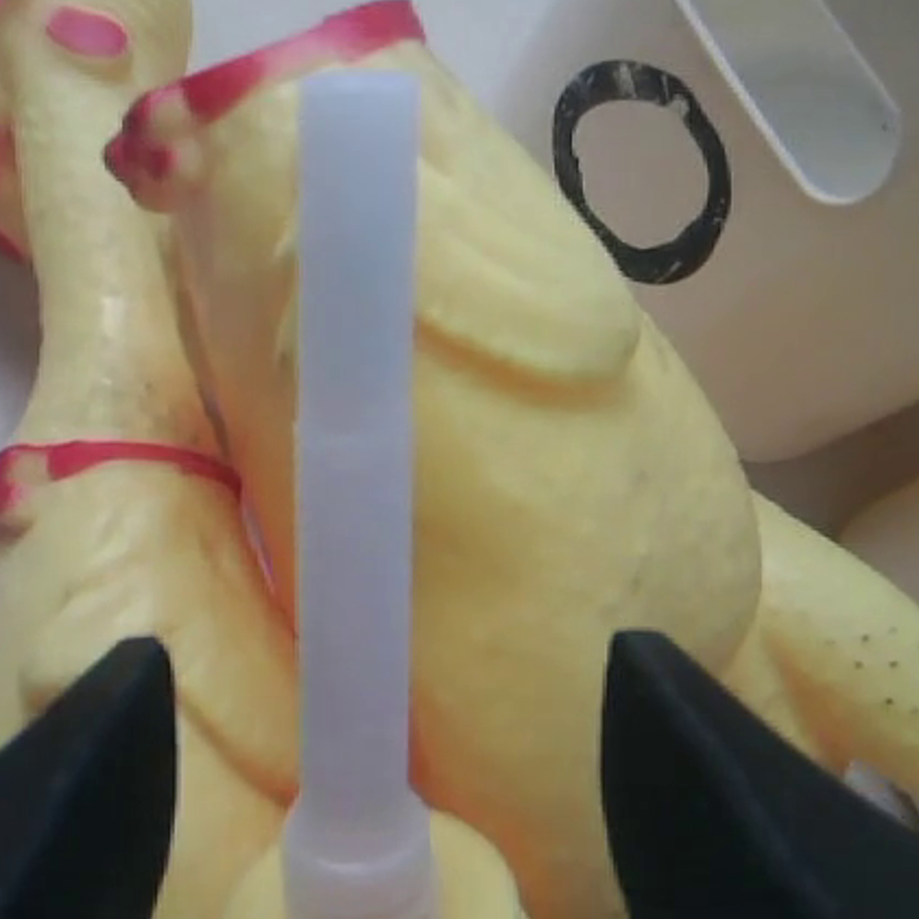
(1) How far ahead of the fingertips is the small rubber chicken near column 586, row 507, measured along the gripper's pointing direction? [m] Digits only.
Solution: 0.027
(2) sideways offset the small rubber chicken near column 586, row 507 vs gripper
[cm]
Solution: 2.6 to the right
